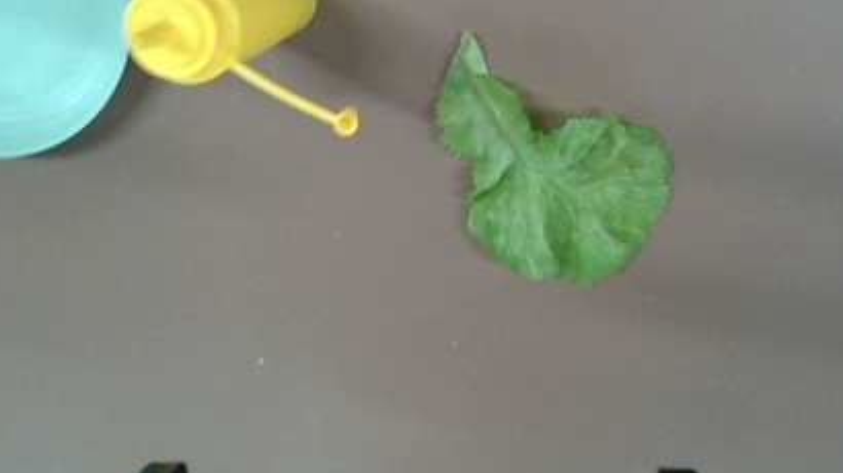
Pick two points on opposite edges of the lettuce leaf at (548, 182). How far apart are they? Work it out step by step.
Physical size ≈ 14.8 cm
Edges: (437, 123), (649, 236)
Size in pixels = √((649 − 437)² + (236 − 123)²) = 240 px
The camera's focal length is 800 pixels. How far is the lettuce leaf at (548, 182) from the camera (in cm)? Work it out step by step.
Distance from the camera = focal length × physical size ÷ size in pixels = 800 × 14.8 ÷ 240 = 49.3 cm
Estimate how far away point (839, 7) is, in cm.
44.5
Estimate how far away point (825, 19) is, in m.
0.448
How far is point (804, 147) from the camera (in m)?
0.473
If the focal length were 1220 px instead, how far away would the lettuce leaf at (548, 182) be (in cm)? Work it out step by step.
Distance from the camera = focal length × physical size ÷ size in pixels = 1220 × 14.8 ÷ 240 = 75.2 cm
